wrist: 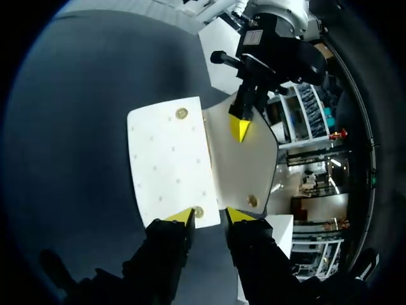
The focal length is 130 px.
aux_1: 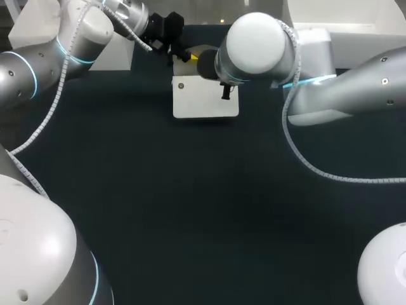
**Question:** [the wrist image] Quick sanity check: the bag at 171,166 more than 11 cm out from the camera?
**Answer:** yes

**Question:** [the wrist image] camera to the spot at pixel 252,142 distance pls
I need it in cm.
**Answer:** 18.1

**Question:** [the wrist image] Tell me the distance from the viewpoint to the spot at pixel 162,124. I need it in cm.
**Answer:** 20.3

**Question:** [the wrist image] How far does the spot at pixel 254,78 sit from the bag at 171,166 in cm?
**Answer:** 17.0

